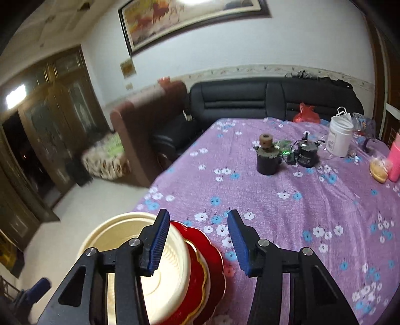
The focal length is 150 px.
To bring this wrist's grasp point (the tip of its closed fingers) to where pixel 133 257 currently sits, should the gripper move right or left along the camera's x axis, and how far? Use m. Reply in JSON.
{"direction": "left", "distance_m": 0.033}

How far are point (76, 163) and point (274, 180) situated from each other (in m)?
2.970

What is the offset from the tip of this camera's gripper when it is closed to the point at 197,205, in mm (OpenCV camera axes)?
(-2, 37, 208)

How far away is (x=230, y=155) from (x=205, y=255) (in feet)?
1.065

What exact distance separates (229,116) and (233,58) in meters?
0.694

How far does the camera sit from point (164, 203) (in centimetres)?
35.6

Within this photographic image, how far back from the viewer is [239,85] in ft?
4.150

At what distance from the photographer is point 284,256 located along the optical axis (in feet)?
0.213

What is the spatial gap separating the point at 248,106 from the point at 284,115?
352 millimetres

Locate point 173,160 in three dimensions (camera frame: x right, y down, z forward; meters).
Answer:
(-0.219, -0.114, 1.385)

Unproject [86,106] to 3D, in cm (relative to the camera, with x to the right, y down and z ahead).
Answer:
(-225.6, -132.6, 230.3)

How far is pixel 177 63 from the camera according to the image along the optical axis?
155.8 cm

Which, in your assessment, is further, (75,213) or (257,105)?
(75,213)

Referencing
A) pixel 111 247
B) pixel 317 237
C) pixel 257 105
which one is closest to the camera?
pixel 111 247

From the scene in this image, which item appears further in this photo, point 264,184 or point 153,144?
point 153,144

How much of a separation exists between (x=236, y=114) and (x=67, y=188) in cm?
308.7

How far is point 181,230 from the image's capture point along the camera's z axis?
9.44 inches

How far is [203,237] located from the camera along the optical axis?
0.733 feet

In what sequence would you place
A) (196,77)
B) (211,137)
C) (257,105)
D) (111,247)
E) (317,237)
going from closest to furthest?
(111,247), (317,237), (211,137), (257,105), (196,77)

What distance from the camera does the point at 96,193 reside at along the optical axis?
6.134ft

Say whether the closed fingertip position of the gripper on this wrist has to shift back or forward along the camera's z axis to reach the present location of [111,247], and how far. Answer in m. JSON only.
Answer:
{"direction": "forward", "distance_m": 0.043}

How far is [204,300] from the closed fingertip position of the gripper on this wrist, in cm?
11.2

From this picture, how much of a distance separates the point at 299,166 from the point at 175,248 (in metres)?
0.380

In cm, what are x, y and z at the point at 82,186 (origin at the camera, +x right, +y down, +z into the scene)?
(-202.7, 25.0, 214.2)

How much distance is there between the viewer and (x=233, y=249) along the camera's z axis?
0.241 m

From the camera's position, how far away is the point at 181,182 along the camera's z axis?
1.324 ft

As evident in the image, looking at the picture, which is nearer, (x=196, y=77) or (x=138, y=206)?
(x=138, y=206)
